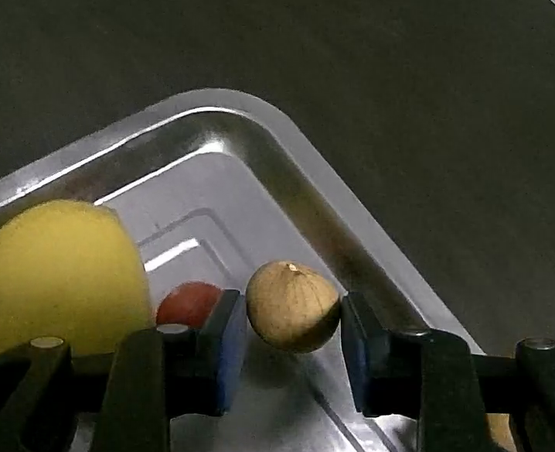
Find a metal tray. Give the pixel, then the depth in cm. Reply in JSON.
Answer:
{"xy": [287, 138], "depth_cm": 22.7}

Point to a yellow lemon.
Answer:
(56, 284)

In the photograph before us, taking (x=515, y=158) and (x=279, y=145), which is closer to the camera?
(x=279, y=145)

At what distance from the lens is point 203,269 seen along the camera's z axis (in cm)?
22.1

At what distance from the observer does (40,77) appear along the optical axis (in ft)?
0.82

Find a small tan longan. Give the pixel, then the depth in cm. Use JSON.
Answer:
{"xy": [292, 305], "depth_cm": 14.6}

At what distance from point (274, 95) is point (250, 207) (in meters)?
0.06

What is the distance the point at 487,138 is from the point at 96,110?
18.8 centimetres

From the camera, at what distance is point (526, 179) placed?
0.862 feet

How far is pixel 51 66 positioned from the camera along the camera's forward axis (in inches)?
9.96

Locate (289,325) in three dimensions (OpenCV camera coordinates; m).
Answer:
(0.003, 0.026, 0.146)

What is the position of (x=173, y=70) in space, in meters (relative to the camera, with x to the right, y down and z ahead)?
(-0.050, -0.072, 0.262)

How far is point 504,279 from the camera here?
0.777ft

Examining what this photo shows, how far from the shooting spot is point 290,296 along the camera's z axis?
147mm

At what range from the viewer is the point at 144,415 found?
7.8 centimetres

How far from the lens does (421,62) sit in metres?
0.29

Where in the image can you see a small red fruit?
(188,303)

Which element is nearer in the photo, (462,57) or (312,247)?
(312,247)

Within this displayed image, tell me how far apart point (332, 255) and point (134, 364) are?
0.14m
